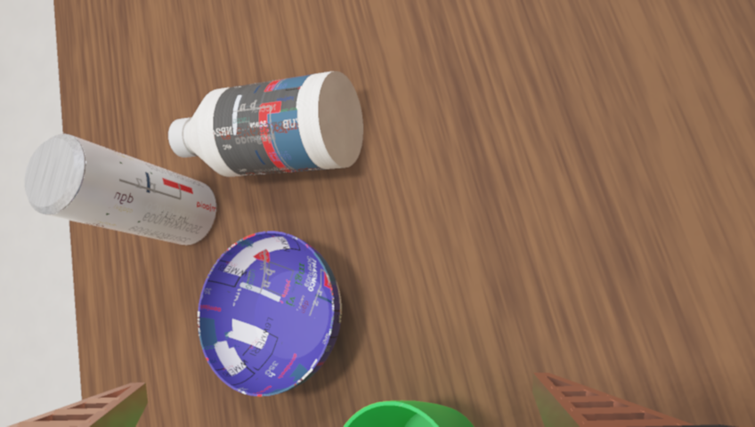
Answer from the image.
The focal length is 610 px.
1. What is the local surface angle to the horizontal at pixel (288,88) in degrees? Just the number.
27
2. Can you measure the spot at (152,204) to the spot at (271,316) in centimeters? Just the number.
11.5
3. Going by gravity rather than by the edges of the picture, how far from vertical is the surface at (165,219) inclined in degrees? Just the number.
0
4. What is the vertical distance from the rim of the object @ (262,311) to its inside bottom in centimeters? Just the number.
3.5
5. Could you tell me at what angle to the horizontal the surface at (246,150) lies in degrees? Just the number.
46
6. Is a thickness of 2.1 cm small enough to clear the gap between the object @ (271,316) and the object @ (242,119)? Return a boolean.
True
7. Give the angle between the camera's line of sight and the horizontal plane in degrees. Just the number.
62
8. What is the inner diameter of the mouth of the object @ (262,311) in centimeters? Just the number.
10.6
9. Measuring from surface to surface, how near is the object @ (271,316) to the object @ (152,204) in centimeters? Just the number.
5.1
